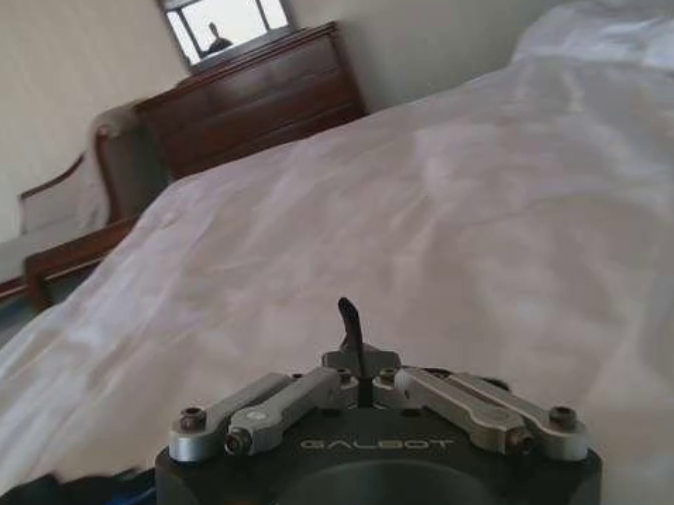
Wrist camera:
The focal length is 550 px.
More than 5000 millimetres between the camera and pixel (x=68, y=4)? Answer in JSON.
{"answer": false}
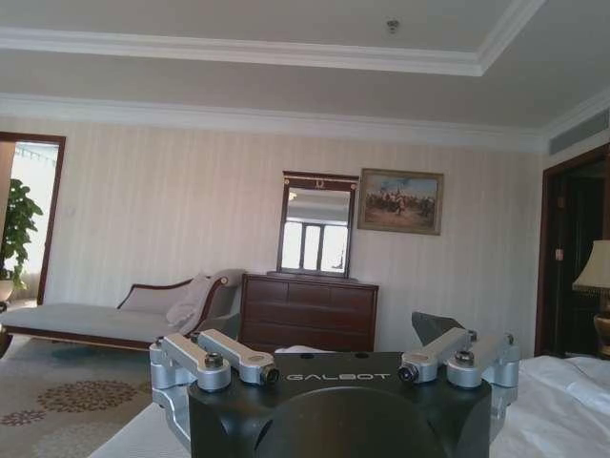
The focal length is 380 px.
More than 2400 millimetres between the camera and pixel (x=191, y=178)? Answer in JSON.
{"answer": true}
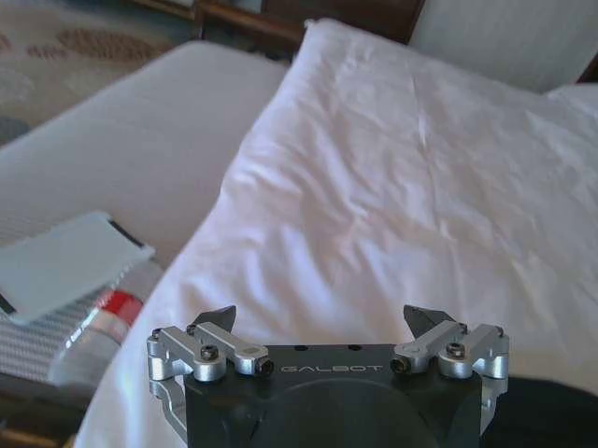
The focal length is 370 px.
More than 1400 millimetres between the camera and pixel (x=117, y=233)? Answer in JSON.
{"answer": false}
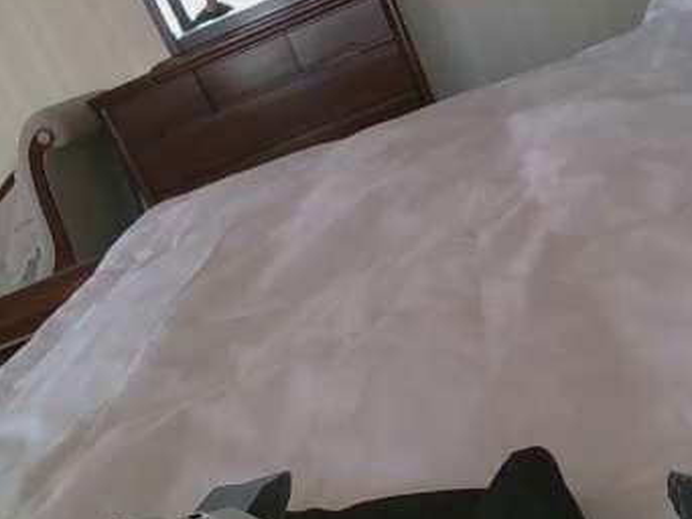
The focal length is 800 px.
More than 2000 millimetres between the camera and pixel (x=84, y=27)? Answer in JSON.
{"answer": true}
